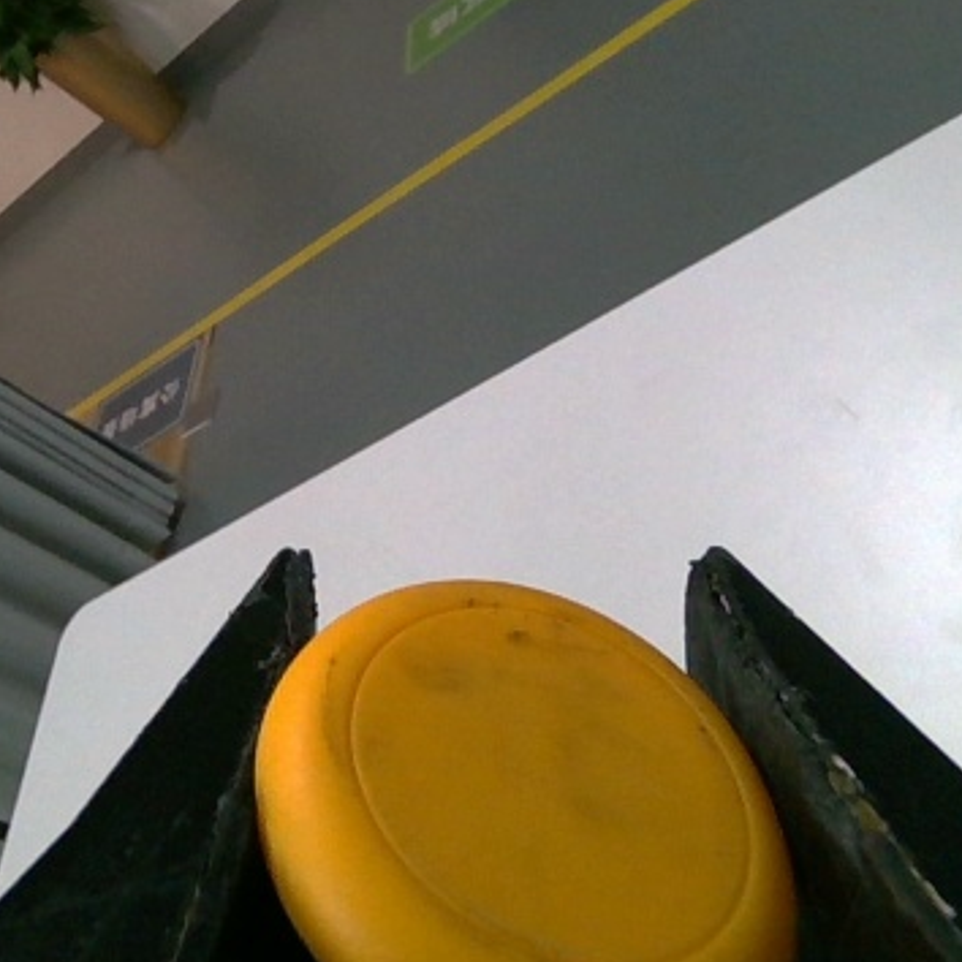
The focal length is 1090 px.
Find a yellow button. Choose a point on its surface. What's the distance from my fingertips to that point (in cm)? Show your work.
Where the fingertips would meet: pixel (469, 587), depth ~ 10.0 cm
Yellow button: pixel (506, 794), depth ~ 7.1 cm
Ahead = object depth - fingertip depth = 7.1 - 10.0 = -2.9 cm
Right of the fingertips ~ 0.0 cm
Down from the fingertips ~ 0.7 cm
Distance = sqrt(ahead**2 + right**2 + down**2) = sqrt((-2.9)**2 + 0.0**2 + 0.7**2) = 3.0 cm
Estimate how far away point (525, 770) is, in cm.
7.3
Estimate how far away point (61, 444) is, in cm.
223.1
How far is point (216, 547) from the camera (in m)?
0.745
